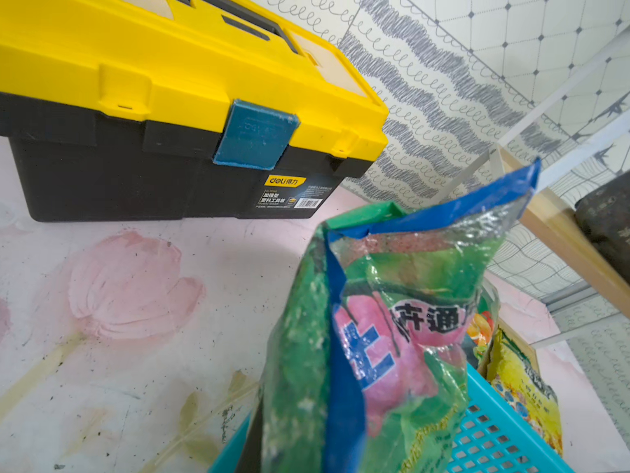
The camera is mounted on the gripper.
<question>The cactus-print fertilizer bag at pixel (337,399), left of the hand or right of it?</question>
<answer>right</answer>
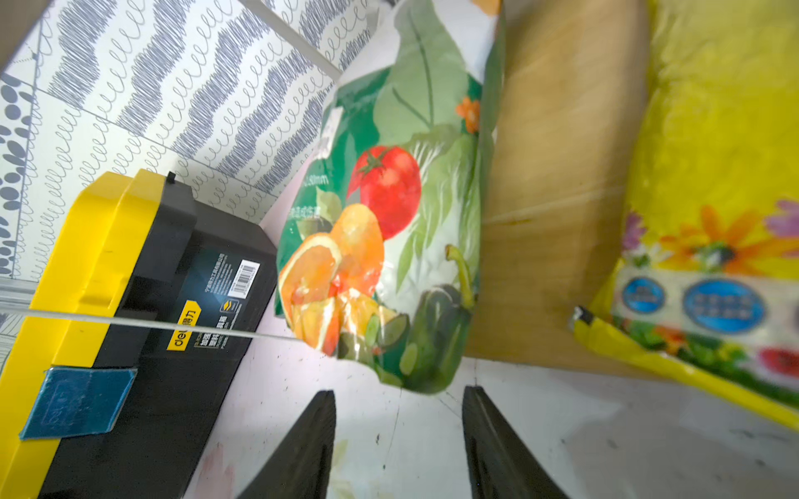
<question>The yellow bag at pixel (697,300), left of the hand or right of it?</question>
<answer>right</answer>
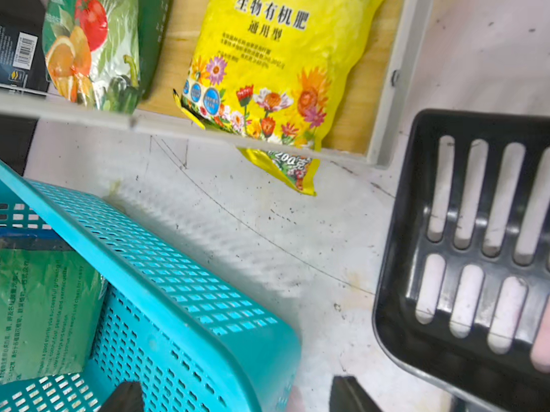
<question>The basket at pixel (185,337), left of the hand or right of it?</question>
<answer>left</answer>
